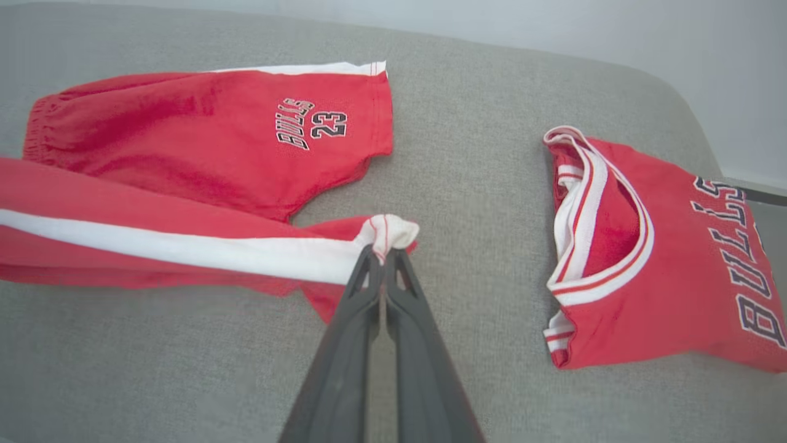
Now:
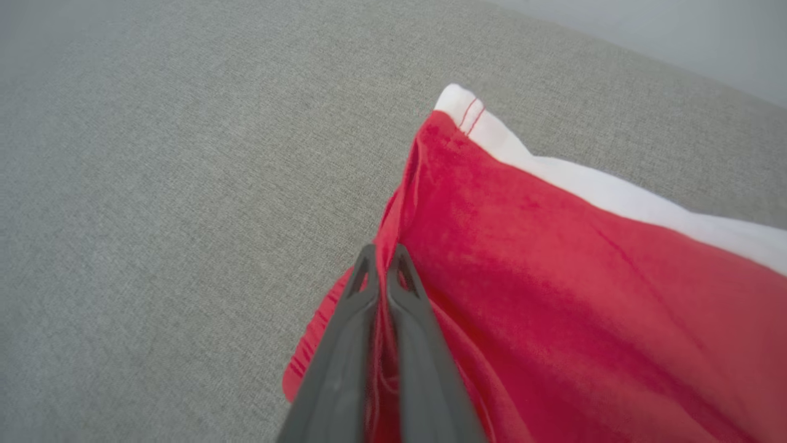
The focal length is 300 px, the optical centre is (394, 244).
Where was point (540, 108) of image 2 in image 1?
[236, 49]
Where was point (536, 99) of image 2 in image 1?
[234, 46]
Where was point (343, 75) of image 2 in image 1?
[118, 55]
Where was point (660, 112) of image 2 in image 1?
[302, 40]
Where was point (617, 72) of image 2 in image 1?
[283, 28]
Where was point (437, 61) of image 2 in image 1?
[177, 39]
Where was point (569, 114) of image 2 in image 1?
[252, 49]
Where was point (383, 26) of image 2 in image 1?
[144, 28]
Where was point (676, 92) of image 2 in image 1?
[314, 30]
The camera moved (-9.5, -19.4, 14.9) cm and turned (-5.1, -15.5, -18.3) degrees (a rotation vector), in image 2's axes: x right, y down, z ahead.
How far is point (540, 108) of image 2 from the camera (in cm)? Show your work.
Match in image 1: (236, 49)
Lens distortion: small
Without the rotation = (236, 49) rotated by (5.1, 15.5, 18.3) degrees = (391, -3)
Shift in x = 391 - 540 = -149 px
Pixels from centre = 391 - 394 = -3 px
Depth = (focal length × move right - pixels from centre × move ahead) / shift = (300 × (-9.5) - (-3) × 14.9) / (-149) = (-2850 - (-44.7)) / (-149) = -2805.3 / (-149) = 18.8 cm
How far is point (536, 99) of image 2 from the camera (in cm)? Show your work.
Match in image 1: (234, 46)
Lens distortion: small
Without the rotation = (234, 46) rotated by (5.1, 15.5, 18.3) degrees = (390, -6)
Shift in x = 390 - 536 = -146 px
Pixels from centre = 390 - 394 = -4 px
Depth = (focal length × move right - pixels from centre × move ahead) / shift = (300 × (-9.5) - (-4) × 14.9) / (-146) = (-2850 - (-59.6)) / (-146) = -2790.4 / (-146) = 19.1 cm
